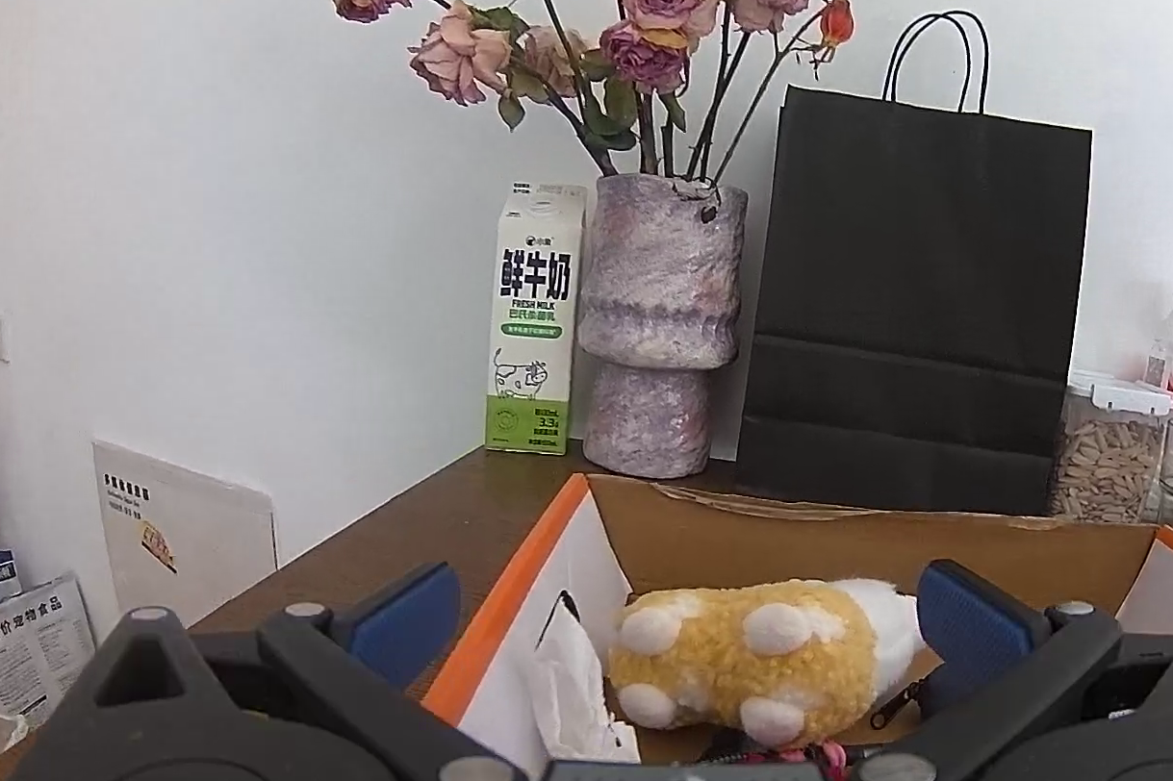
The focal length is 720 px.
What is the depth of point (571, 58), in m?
0.519
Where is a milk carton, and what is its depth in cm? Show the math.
Position in the image: (533, 323)
Edges: (492, 313), (573, 321)
Size in pixels = sqrt((573 - 492)^2 + (321 - 313)^2) = 81 px
True size: about 7.0 cm
Distance = focal length * true size / size in pixels = 720 * 7.0 / 81 = 62.2 cm
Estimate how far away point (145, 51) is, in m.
0.723
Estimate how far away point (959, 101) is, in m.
0.558
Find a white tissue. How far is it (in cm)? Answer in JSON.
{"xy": [572, 689], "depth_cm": 18.8}
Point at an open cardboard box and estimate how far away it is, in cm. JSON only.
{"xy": [889, 540], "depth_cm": 34.5}
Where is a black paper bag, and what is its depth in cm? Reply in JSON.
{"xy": [918, 323], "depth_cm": 52.6}
